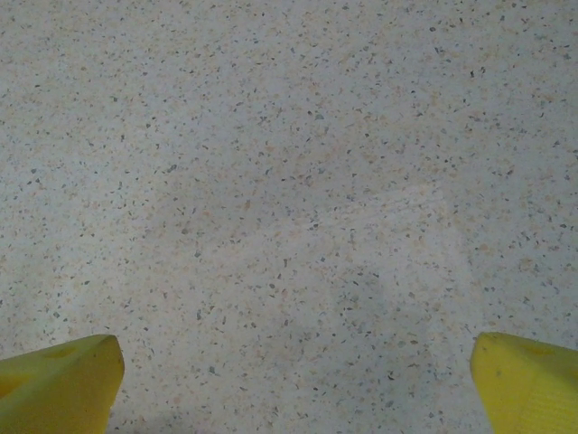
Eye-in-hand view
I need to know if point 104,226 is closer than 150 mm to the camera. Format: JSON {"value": false}
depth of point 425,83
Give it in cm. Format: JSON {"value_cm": 21.4}
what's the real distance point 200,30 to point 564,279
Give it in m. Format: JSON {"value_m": 0.274}
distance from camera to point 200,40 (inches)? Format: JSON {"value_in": 9.9}
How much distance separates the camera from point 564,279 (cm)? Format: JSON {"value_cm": 18.0}
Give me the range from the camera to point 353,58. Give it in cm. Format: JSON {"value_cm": 22.6}
